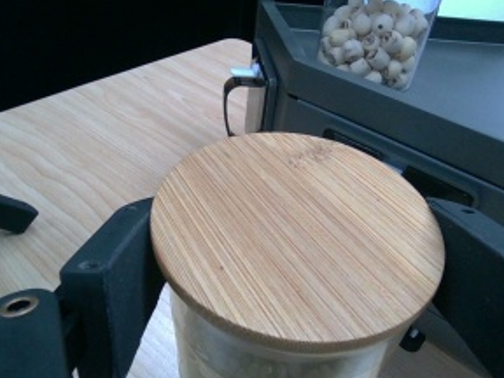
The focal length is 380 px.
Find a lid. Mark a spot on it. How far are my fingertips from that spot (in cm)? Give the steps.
Where the fingertips would meet: at (288, 221), depth ≈ 11.2 cm
Lid: at (296, 240), depth ≈ 7.9 cm
Ahead = object depth - fingertip depth = 7.9 - 11.2 = -3.3 cm
Right of the fingertips ≈ -0.1 cm
Down from the fingertips ≈ 0.2 cm
Total distance = √(ahead² + right² + down²) = √((-3.3)² + (-0.1)² + 0.2²) = 3.3 cm
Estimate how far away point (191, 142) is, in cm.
39.4
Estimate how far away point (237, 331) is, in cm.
6.5
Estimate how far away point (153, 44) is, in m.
1.297
